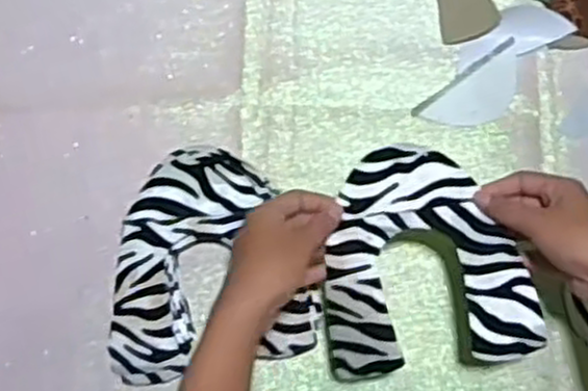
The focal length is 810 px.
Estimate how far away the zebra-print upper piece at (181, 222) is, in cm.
64.9
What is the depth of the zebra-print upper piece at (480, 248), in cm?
59.9
